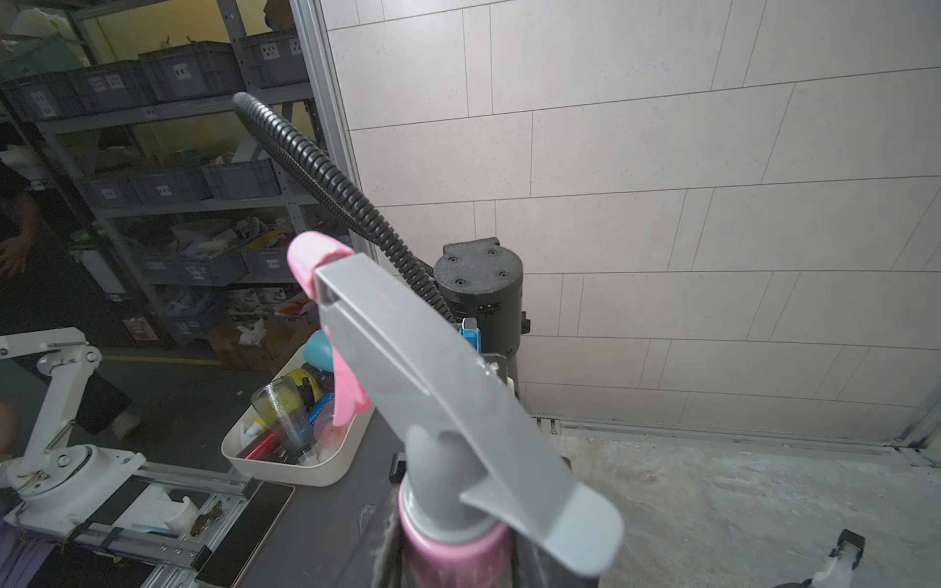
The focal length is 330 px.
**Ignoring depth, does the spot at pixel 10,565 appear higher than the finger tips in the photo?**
No.

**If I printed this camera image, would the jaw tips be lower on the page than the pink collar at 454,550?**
No.

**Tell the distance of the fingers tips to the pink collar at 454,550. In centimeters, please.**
2.1 cm.

